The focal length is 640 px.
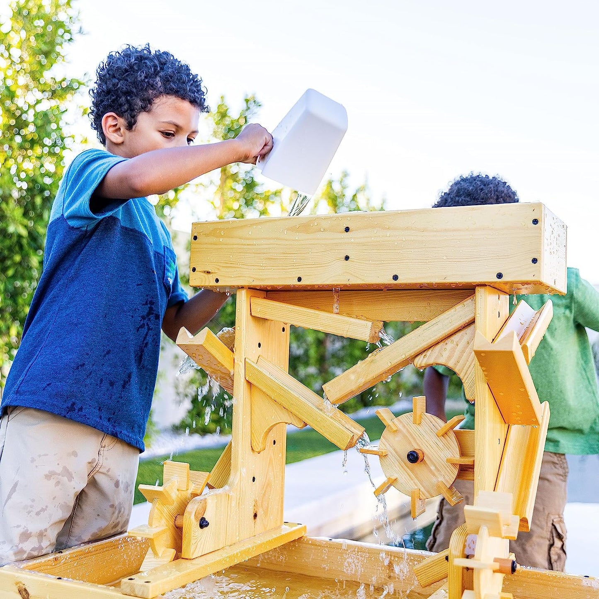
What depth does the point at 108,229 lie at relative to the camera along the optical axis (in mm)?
1353

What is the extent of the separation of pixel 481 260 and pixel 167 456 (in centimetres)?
407

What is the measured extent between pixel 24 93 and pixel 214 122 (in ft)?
7.56

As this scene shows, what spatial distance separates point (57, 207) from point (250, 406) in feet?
1.94

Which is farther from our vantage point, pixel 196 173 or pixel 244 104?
pixel 244 104

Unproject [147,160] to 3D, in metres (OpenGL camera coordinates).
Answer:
(-0.27, 0.25, -1.16)

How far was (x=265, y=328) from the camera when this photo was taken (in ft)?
4.47

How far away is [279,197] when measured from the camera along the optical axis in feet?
19.3

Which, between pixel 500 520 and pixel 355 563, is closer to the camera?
pixel 500 520

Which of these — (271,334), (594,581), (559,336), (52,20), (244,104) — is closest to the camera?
(594,581)

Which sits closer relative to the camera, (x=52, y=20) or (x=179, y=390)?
(x=52, y=20)

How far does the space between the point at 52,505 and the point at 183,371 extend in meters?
0.36

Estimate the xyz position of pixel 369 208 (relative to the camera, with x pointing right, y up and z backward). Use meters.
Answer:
(0.85, 1.11, -7.82)

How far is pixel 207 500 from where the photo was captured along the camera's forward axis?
44.7 inches

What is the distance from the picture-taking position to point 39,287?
4.47 ft

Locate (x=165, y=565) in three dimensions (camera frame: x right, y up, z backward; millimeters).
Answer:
(-219, -435, -1053)

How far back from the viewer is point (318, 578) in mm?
1370

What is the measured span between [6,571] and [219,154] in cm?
82

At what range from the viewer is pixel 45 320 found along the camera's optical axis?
4.35 ft

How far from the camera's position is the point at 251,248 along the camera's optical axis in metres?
1.27

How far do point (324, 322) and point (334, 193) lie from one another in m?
6.68

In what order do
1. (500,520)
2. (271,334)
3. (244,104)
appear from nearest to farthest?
(500,520)
(271,334)
(244,104)

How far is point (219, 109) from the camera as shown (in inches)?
219
